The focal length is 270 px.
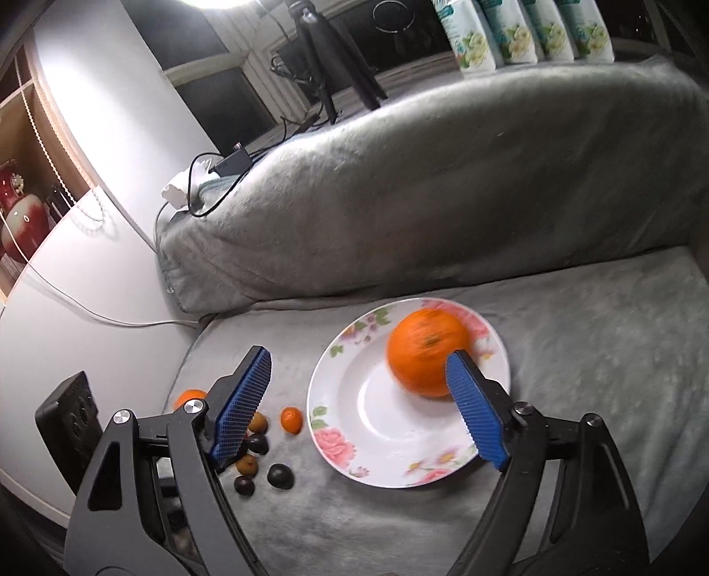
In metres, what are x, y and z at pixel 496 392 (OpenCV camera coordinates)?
(0.048, 0.038, 0.078)

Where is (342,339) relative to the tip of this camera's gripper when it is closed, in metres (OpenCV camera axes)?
(-0.015, 0.025, 0.147)

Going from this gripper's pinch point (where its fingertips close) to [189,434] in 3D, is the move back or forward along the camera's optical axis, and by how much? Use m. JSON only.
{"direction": "back", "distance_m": 0.073}

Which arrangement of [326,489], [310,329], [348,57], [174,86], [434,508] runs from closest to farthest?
[434,508], [326,489], [348,57], [310,329], [174,86]

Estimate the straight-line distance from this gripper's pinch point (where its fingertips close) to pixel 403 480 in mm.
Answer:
114

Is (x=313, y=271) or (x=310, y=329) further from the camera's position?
(x=310, y=329)

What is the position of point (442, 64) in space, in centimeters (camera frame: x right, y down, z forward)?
(27.2, -68.5, 63.4)

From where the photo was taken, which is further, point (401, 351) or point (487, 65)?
point (487, 65)

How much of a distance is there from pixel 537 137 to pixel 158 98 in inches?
29.45

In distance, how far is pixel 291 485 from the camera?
0.206 m

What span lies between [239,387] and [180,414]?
25mm

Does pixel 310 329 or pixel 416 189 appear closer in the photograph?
pixel 416 189

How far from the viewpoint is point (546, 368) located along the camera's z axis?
0.584ft

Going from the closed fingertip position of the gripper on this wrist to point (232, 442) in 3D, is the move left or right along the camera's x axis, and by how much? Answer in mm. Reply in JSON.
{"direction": "left", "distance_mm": 40}

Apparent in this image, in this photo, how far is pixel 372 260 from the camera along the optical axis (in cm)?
28.0

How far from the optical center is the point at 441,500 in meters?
0.148

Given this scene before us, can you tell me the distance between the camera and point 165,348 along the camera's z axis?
1.441ft

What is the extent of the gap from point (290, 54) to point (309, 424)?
1.330 feet

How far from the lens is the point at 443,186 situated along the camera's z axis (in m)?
0.205

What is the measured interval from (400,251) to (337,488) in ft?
0.766

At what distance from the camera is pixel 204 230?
33.4 cm

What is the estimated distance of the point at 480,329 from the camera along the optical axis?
0.689ft

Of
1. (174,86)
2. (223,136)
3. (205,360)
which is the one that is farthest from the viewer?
(223,136)

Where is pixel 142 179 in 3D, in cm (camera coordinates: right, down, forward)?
(-44.6, -20.9, 41.0)

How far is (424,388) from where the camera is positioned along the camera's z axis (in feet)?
0.616

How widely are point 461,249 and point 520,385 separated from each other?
13.8cm

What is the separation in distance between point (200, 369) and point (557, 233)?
553mm
